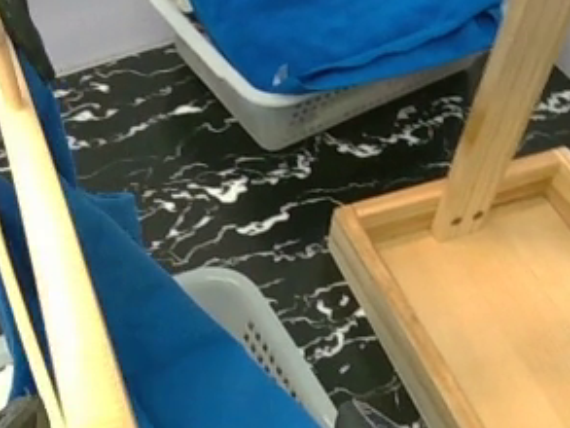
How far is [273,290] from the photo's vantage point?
2.241 ft

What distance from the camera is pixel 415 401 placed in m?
0.615

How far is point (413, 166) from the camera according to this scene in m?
0.798

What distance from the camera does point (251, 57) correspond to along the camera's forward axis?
2.415 ft

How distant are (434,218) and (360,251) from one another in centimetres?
9.9

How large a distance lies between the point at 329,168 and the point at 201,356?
38.2 cm

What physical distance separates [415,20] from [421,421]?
383 mm

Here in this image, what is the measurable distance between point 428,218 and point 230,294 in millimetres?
242

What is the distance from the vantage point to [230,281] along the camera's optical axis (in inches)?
21.94

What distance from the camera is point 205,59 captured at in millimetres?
739

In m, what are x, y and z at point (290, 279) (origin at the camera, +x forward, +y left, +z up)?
(0.693, -0.004, -0.060)

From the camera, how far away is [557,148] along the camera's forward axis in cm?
75.5

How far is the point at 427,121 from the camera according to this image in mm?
843

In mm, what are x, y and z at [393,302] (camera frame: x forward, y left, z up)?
(623, -86, -72)

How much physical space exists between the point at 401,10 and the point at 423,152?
0.457 feet

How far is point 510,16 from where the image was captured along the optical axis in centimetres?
56.4

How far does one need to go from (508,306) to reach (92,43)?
530 mm

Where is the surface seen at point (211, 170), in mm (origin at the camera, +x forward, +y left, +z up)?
(775, 75, 43)

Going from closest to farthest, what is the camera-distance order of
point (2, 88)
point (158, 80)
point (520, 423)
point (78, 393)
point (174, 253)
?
point (78, 393) → point (2, 88) → point (520, 423) → point (174, 253) → point (158, 80)

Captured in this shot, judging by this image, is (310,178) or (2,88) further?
(310,178)

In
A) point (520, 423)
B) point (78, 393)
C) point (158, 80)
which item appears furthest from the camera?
point (158, 80)

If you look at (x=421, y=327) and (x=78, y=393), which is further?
(x=421, y=327)

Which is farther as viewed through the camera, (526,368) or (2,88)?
(526,368)
